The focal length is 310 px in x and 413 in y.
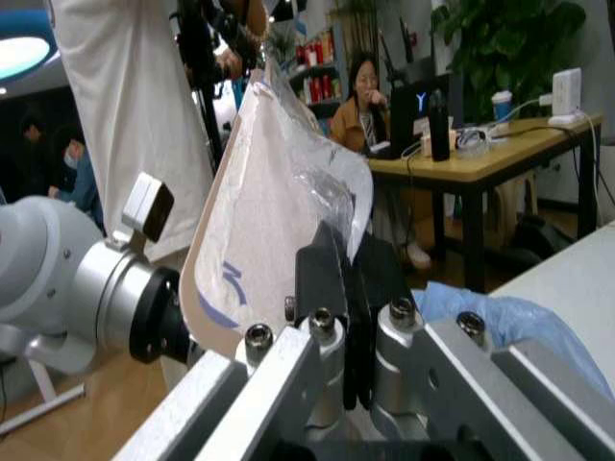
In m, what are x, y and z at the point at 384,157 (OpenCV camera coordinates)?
(0.409, -0.287, 1.615)

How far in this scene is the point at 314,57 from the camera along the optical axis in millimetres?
2823

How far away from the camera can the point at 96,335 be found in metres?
0.292

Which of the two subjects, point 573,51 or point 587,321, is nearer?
point 587,321

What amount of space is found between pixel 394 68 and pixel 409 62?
0.164 metres

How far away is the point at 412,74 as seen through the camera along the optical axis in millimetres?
3052

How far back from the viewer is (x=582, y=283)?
0.418m

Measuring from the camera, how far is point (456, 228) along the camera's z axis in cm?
267.5

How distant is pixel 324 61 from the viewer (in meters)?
2.832

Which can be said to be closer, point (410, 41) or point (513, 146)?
point (513, 146)

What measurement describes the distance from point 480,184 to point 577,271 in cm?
69.0

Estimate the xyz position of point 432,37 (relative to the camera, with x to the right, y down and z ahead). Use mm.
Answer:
(1088, -1240, 2656)

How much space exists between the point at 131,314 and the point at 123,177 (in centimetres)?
45.8

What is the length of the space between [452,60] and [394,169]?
1.595 meters

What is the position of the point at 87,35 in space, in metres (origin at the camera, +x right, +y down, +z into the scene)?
(-0.437, -0.293, 0.614)

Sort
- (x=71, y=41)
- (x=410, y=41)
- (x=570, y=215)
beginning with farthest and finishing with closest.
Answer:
(x=410, y=41) → (x=570, y=215) → (x=71, y=41)

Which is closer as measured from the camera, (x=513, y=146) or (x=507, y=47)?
(x=513, y=146)

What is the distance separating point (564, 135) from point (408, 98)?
0.619 metres

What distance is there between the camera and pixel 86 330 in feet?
0.951

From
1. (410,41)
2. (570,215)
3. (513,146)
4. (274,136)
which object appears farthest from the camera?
(410,41)

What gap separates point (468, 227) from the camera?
43.91 inches

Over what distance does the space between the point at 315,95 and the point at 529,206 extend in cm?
185.5

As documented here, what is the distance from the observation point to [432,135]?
4.161ft
